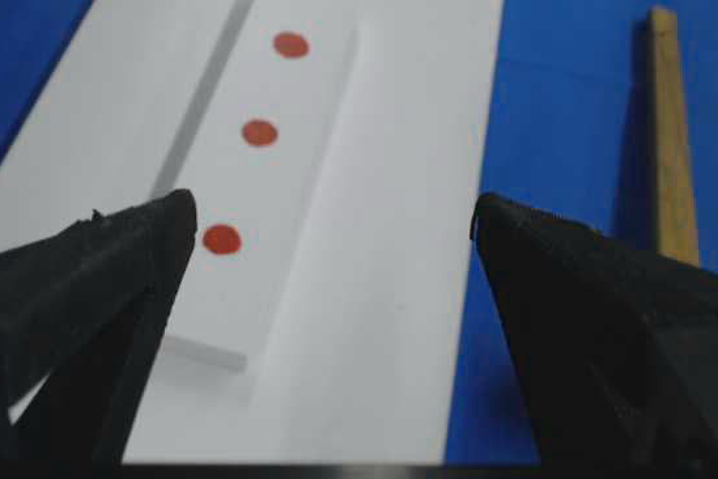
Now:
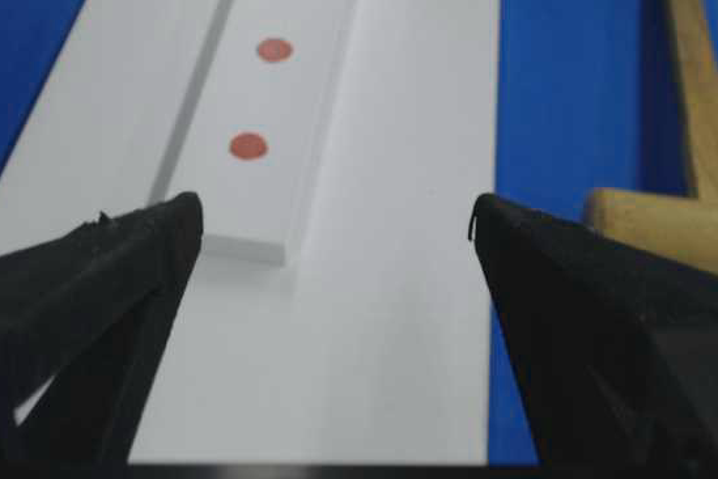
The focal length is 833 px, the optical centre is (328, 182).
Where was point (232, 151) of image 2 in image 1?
[205, 244]
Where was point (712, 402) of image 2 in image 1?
on the gripper
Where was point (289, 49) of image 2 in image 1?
[274, 133]
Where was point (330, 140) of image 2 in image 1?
[305, 234]
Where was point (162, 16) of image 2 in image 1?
[148, 71]
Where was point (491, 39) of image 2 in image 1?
[476, 142]
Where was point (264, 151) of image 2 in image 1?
[238, 246]
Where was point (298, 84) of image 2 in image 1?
[280, 174]
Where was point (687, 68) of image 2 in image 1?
[665, 202]
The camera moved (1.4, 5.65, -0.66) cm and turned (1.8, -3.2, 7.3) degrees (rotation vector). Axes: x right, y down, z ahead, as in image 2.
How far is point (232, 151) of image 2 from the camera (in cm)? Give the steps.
Match in image 1: (205, 244)
Lens distortion: small
With the camera's turn undone = (205, 244) rotated by (-1.8, 3.2, -7.3) degrees = (262, 282)
Shift in y = 282 - 151 = 131 px
Pixels from centre = 282 - 182 = 100 px
Depth = (focal length × move down - pixels from centre × move ahead) / shift = (833 × 5.65 - 100 × (-0.66)) / 131 = (4706.45 - (-66)) / 131 = 4772.45 / 131 = 36.4 cm
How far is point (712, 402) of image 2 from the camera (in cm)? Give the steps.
Match in image 1: it moves with the camera, so can't triangulate
Depth ≈ 8.8 cm
